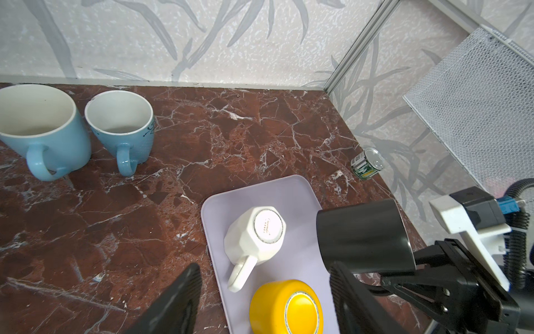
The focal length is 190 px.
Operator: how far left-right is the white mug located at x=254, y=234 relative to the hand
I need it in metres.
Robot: left 0.013 m
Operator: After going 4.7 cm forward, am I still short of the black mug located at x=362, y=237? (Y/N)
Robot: Y
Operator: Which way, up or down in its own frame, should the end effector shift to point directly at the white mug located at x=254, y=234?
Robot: down
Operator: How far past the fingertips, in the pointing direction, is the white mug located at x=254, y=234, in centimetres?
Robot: 13.0 cm
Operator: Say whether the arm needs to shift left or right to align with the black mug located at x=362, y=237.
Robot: right
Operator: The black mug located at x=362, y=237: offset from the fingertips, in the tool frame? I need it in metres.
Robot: right 0.119 m, down 0.086 m and forward 0.105 m
